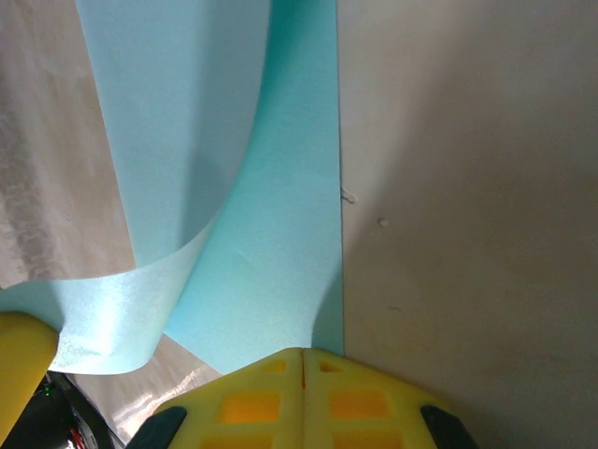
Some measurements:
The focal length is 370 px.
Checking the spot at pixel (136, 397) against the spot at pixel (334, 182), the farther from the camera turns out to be the spot at pixel (136, 397).
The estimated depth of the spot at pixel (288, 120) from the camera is 3 inches.
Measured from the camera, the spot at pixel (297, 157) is 3 inches away.
